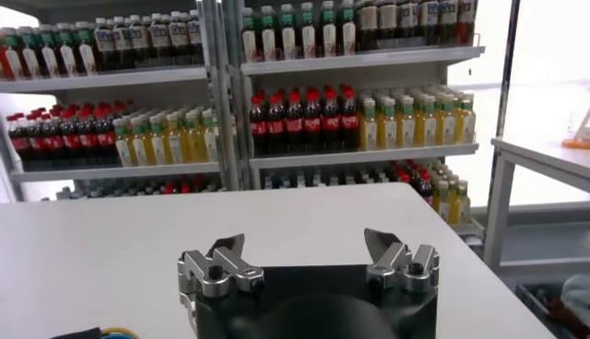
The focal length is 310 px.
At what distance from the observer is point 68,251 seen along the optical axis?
49.2 centimetres

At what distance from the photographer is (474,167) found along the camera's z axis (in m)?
1.60

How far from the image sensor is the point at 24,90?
117.3 centimetres

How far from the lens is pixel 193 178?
139.5 centimetres

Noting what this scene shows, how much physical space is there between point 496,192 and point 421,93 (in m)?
0.46

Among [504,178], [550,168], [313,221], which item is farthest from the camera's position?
[504,178]

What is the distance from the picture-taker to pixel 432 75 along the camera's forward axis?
1430mm

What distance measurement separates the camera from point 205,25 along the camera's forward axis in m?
0.98

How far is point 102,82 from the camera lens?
1.13m

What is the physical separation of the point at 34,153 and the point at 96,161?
0.828ft

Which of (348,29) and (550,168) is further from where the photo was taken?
(348,29)

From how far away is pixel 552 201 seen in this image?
1780 millimetres

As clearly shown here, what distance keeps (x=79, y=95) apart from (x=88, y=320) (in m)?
1.51

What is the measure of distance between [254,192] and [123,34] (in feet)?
2.98

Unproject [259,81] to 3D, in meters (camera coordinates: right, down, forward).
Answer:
(-0.181, -0.426, 1.421)

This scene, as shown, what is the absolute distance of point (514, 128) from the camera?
154.8 cm

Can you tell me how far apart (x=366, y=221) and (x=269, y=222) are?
0.17 meters

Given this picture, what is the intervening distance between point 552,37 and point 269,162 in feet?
4.74

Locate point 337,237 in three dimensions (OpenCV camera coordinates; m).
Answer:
(0.062, 0.101, 0.482)

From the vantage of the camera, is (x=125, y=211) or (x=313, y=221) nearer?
(x=313, y=221)

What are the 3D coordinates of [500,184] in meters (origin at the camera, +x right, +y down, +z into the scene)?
(0.679, 0.039, 1.020)

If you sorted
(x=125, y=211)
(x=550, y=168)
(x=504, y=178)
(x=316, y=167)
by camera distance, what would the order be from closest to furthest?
(x=125, y=211) → (x=550, y=168) → (x=504, y=178) → (x=316, y=167)

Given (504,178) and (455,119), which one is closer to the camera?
(504,178)
